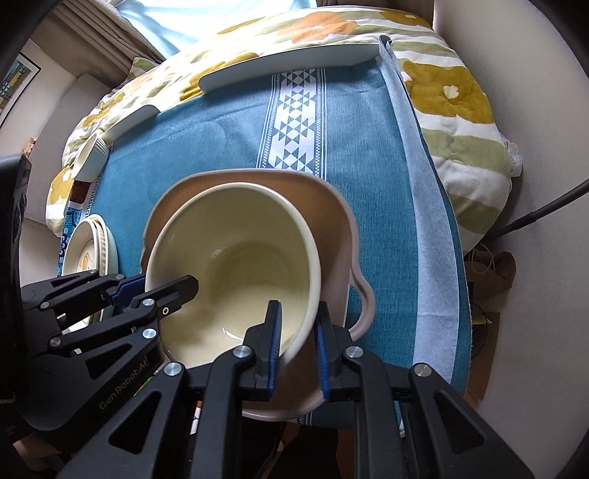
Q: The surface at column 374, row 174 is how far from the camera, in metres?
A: Close to 0.173 m.
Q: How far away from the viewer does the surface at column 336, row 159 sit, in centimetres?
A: Depth: 18.5 cm.
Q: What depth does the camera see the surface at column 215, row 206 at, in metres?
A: About 0.125 m from the camera.
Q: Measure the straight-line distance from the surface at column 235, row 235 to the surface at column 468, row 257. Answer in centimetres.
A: 56.9 cm
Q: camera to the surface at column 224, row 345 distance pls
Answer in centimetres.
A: Its depth is about 13.2 cm.
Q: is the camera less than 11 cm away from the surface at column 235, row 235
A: no
